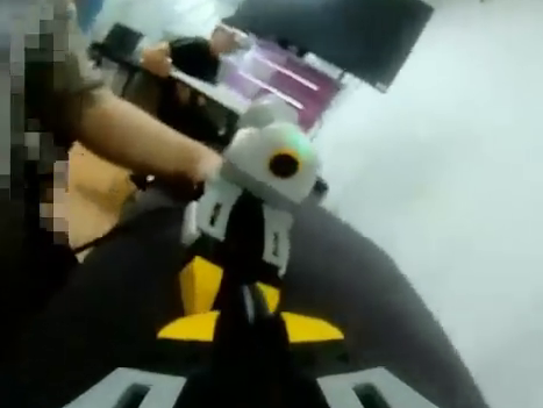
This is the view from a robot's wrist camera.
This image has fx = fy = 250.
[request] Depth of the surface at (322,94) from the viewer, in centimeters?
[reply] 68.8 centimeters
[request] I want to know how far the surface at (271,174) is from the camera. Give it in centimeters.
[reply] 19.9 centimeters
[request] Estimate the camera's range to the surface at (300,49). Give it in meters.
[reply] 0.666 meters
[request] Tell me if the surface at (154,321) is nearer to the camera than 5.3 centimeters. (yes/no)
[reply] no
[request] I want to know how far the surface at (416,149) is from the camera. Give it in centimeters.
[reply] 87.6 centimeters
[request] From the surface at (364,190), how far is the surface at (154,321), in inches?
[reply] 43.9 inches
